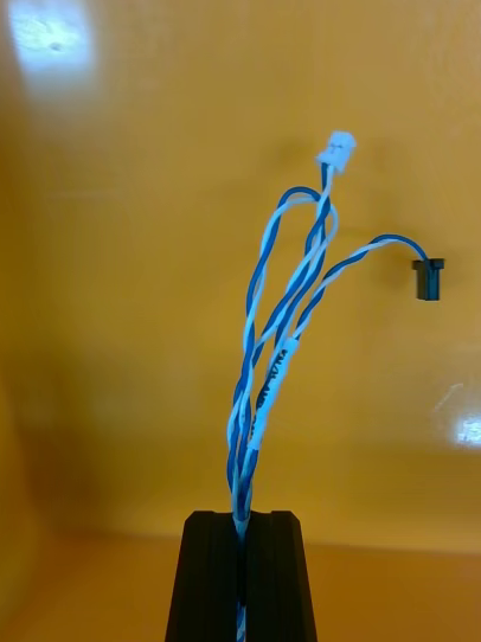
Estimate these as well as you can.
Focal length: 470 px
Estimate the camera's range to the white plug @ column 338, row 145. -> approx. 11.5 cm
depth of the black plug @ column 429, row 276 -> approx. 12.3 cm
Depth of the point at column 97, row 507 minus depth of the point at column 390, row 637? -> approx. 3.4 cm
